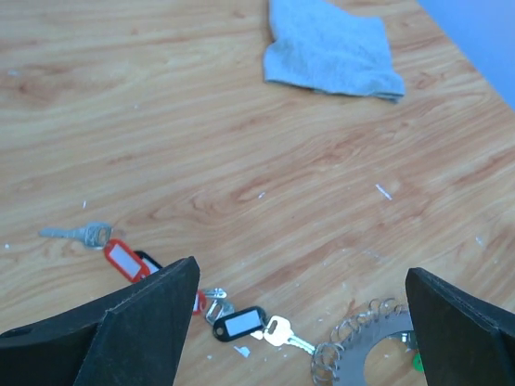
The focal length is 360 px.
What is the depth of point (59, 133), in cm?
34.2
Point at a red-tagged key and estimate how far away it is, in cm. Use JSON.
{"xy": [120, 254], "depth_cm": 30.2}
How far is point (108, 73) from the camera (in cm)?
38.9
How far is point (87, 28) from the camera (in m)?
0.41
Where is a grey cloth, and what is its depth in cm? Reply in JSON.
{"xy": [328, 50], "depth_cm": 49.7}
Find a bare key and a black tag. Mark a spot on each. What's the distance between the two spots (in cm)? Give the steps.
Bare key: at (278, 333), depth ≈ 32.7 cm
Black tag: at (237, 325), depth ≈ 31.5 cm
Gap in the image plane ≈ 3.7 cm
Depth gap = 32.7 - 31.5 = 1.2 cm
Total distance = √(gap in the image plane² + depth gap²) = √(3.7² + 1.2²) = 3.9 cm
